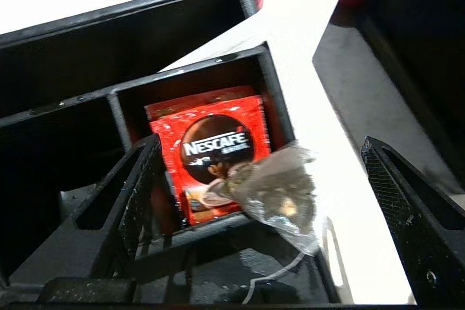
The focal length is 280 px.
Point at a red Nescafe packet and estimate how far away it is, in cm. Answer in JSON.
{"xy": [215, 140], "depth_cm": 16.2}
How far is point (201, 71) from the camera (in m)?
0.14
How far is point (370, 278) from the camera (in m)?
0.20
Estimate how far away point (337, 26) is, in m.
0.23
